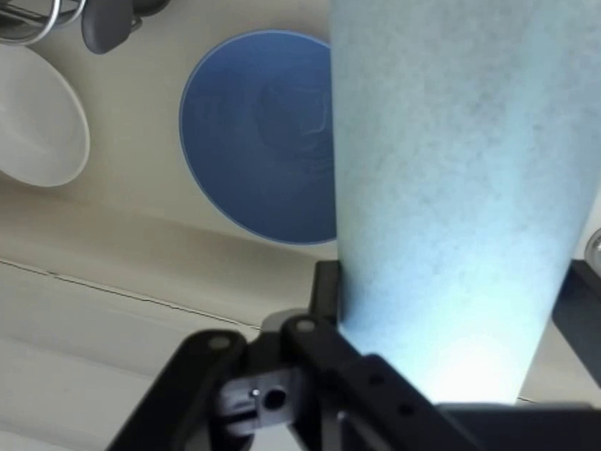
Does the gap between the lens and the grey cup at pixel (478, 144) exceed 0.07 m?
yes
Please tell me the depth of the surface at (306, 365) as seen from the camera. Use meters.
0.107 m
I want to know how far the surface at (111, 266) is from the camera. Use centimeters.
50.4 cm
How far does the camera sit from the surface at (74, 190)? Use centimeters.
57.1 cm
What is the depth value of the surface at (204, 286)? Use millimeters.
489 mm
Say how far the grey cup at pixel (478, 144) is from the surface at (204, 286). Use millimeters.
409 mm
